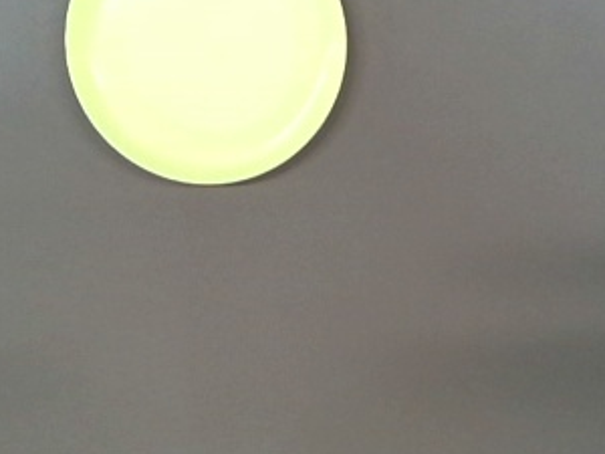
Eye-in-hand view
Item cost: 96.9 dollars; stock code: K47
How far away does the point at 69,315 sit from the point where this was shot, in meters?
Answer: Around 0.564 m.
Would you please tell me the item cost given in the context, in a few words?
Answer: 96.9 dollars
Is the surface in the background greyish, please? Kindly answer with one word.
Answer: Yes
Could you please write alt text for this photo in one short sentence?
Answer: A pale yellow-green plate rests on a plain grey surface, partly cut off by the top edge of the photo.
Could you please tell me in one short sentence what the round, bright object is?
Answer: It is a plate.
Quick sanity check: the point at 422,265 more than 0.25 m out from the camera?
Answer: Yes.
